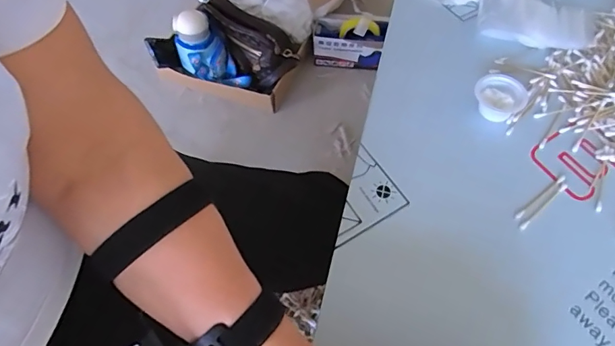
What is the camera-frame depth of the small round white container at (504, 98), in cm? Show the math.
Opposite edges: (474, 94), (528, 94)
Actual span across the line of sight ≈ 6.0 cm
Span in pixels = 528 - 474 = 54 px
Focal length ≈ 440 px
Distance from the camera = focal length * actual span / span in pixels = 440 * 6.0 / 54 = 48.9 cm
